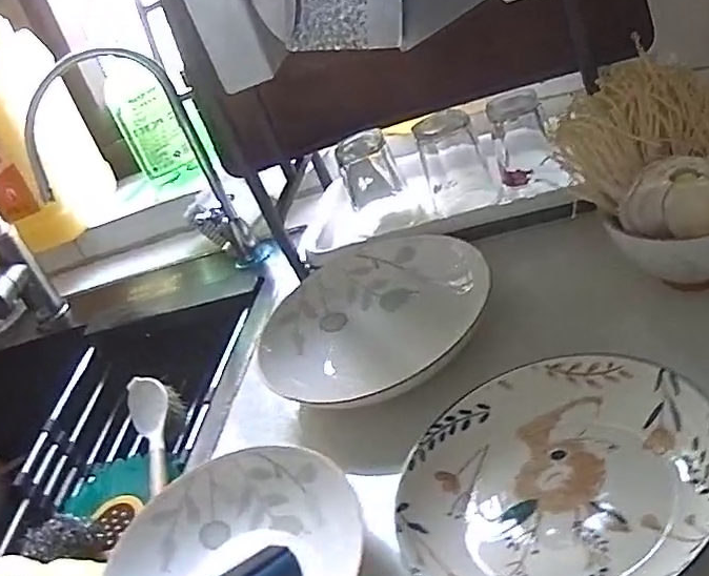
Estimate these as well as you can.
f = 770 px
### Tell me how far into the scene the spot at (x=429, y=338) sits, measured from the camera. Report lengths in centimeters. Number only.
56

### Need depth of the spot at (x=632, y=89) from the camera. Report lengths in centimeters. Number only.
50

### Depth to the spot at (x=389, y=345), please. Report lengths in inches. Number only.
23

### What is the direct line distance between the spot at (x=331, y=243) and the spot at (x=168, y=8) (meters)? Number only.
0.27

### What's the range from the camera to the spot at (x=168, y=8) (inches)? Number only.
22

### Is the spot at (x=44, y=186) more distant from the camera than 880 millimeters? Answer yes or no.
no

